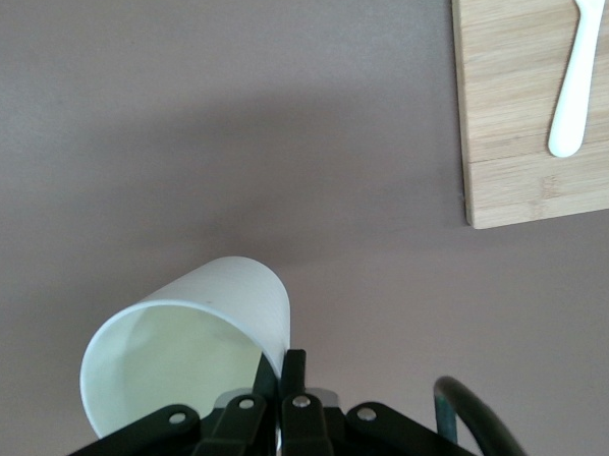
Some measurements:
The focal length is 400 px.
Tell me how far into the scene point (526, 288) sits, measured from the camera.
34.0 cm
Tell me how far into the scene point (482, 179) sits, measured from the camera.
29.4 cm
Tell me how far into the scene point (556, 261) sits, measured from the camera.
33.0 cm
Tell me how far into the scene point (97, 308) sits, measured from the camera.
36.5 cm
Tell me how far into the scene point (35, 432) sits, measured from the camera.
42.5 cm
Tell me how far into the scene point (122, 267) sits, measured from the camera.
34.8 cm
